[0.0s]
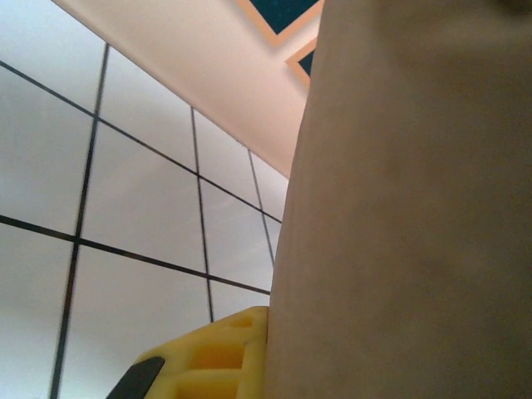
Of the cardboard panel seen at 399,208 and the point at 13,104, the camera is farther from the point at 13,104.
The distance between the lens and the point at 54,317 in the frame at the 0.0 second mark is 5.9in.
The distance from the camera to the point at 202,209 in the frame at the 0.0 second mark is 11.3in.
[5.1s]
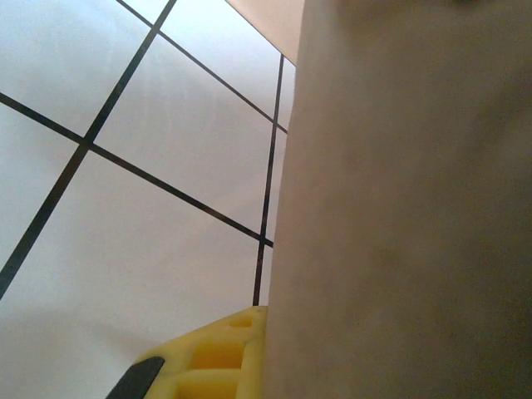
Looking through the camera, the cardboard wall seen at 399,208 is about 1.9in away.
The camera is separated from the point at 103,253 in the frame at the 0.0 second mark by 7.4in.
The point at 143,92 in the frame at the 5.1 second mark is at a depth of 6.7in.
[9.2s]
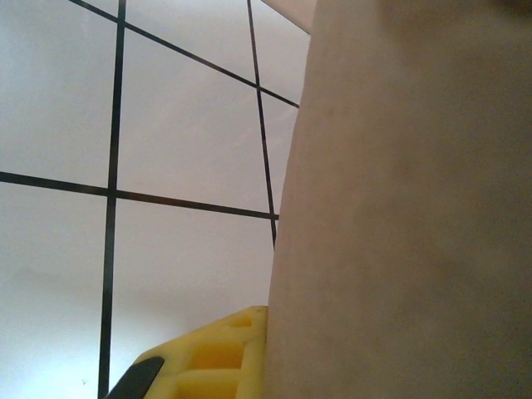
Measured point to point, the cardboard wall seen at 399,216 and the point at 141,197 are 5.4in apart.
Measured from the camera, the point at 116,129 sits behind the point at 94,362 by 1.4in.
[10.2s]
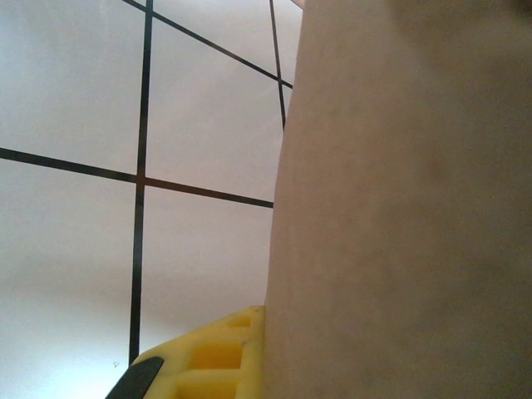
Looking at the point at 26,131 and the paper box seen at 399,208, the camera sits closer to the paper box seen at 399,208.
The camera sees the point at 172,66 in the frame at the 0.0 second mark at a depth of 13.8in.
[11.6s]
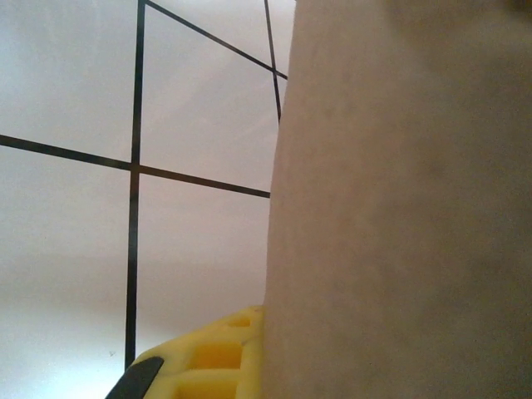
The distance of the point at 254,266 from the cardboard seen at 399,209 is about 5.5in.
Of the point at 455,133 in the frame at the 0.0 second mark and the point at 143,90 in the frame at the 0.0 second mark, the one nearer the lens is the point at 455,133 in the frame at the 0.0 second mark.
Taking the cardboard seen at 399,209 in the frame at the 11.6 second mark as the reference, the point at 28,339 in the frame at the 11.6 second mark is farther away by 2.4in.
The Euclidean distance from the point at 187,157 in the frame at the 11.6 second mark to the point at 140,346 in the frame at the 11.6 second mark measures 3.5in.
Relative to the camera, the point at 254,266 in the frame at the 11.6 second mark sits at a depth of 7.0in.
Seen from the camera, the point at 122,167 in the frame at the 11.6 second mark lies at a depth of 5.6in.
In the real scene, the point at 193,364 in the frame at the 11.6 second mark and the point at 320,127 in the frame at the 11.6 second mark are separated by 2.1in, point to point.
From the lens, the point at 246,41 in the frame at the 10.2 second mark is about 9.1in away.
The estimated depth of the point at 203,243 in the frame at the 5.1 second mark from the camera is 6.2in.
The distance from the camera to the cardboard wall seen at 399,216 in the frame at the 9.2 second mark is 1.8in.
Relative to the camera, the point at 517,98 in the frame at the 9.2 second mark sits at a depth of 1.4in.
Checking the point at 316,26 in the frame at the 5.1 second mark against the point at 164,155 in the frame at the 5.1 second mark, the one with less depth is the point at 316,26 in the frame at the 5.1 second mark.
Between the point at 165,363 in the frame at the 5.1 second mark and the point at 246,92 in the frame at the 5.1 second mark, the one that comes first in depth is the point at 165,363 in the frame at the 5.1 second mark.
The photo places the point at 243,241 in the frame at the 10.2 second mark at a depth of 7.0in.
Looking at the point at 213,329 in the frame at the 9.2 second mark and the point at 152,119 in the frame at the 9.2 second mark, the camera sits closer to the point at 213,329 in the frame at the 9.2 second mark.
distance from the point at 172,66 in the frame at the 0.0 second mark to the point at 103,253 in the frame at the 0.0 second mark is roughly 9.4in
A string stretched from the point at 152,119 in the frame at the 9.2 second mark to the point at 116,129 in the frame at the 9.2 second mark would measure 0.8in.
